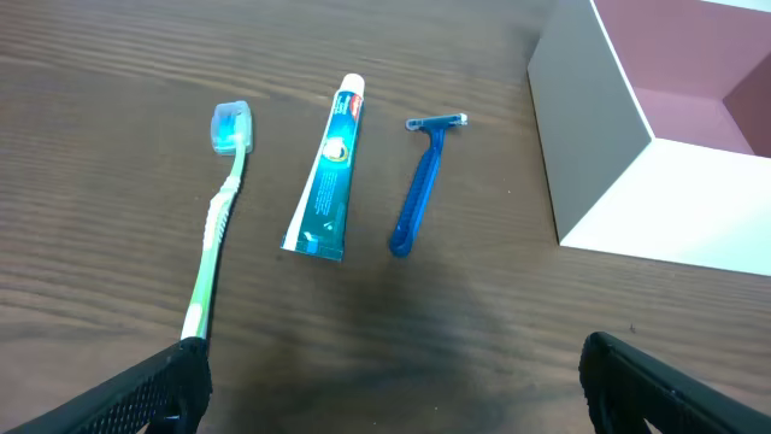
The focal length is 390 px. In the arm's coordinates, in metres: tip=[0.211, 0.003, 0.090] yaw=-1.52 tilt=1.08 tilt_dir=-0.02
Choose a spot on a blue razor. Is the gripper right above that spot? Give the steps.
Blue razor: pixel (431, 125)
Going straight down, the gripper lands at: (355, 421)
Gap right in the image ≈ 0.045 m
Gap up in the image ≈ 0.193 m
Image right, in the arm's axes = (cos(yaw), sin(yaw)) = (cos(-1.52), sin(-1.52)) = (0.051, -0.999)
Image up, in the arm's axes = (-sin(yaw), cos(yaw)) = (0.999, 0.051)
Move = gap right · image right + gap up · image up = 0.045 · (0.051, -0.999) + 0.193 · (0.999, 0.051) = (0.195, -0.035) m
Goal = tip + move = (0.211, 0.003) + (0.195, -0.035) = (0.406, -0.032) m
Distance to move = √(0.195² + (-0.035)²) = 0.198 m
Lined up (within 0.02 m)? 0.198 ≥ 0.02, so no
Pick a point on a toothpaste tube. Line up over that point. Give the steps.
Toothpaste tube: pixel (315, 236)
Going straight down, the gripper lands at: (355, 421)
Gap right in the image ≈ -0.028 m
Gap up in the image ≈ 0.091 m
Image right, in the arm's axes = (cos(yaw), sin(yaw)) = (cos(-1.52), sin(-1.52)) = (0.051, -0.999)
Image up, in the arm's axes = (-sin(yaw), cos(yaw)) = (0.999, 0.051)
Move = gap right · image right + gap up · image up = -0.028 · (0.051, -0.999) + 0.091 · (0.999, 0.051) = (0.089, 0.033) m
Goal = tip + move = (0.211, 0.003) + (0.089, 0.033) = (0.300, 0.036) m
Distance to move = √(0.089² + 0.033²) = 0.095 m
Lined up before moving (within 0.02 m)? 0.095 ≥ 0.02, so no
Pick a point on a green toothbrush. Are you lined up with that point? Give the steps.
Green toothbrush: pixel (231, 119)
Going straight down, the gripper lands at: (355, 421)
Gap right in the image ≈ -0.092 m
Gap up in the image ≈ 0.173 m
Image right, in the arm's axes = (cos(yaw), sin(yaw)) = (cos(-1.52), sin(-1.52)) = (0.051, -0.999)
Image up, in the arm's axes = (-sin(yaw), cos(yaw)) = (0.999, 0.051)
Move = gap right · image right + gap up · image up = -0.092 · (0.051, -0.999) + 0.173 · (0.999, 0.051) = (0.168, 0.101) m
Goal = tip + move = (0.211, 0.003) + (0.168, 0.101) = (0.379, 0.104) m
Distance to move = √(0.168² + 0.101²) = 0.196 m
Lined up (within 0.02 m)? 0.196 ≥ 0.02, so no
